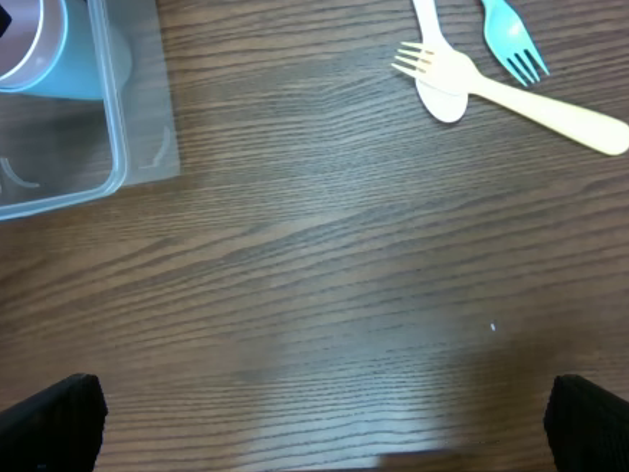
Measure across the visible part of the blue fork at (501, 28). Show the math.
Physical size ≈ 2.3 cm
Edge pixels: (486, 37), (520, 19)
Size in pixels = sqrt((520 - 486)^2 + (37 - 19)^2) = 38 px
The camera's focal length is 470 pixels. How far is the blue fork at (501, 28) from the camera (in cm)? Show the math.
Depth = focal length * physical size / size in pixels = 470 * 2.3 / 38 = 28.4 cm
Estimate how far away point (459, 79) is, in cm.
30.0
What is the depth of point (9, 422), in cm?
7.1
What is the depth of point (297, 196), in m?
0.34
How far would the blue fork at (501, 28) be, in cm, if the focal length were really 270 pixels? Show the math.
Depth = focal length * physical size / size in pixels = 270 * 2.3 / 38 = 16.3 cm
